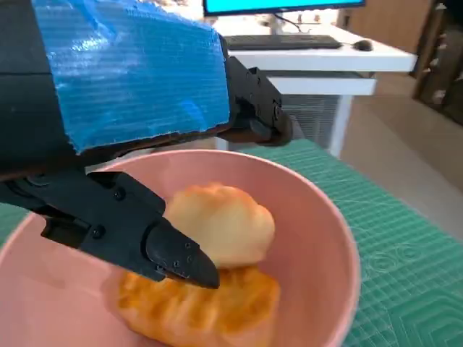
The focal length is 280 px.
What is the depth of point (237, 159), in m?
0.26
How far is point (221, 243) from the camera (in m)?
0.17
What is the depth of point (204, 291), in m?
0.17
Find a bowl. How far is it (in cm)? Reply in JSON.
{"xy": [53, 287], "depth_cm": 17.1}
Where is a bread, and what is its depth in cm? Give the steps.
Position in the image: (177, 314)
Edge pixels: (118, 306), (276, 306)
Size in the image = 276 - 118 = 158 px
Physical size ≈ 10.0 cm
Distance from the camera = focal length × physical size / size in the image = 280 × 10.0 / 158 = 17.7 cm
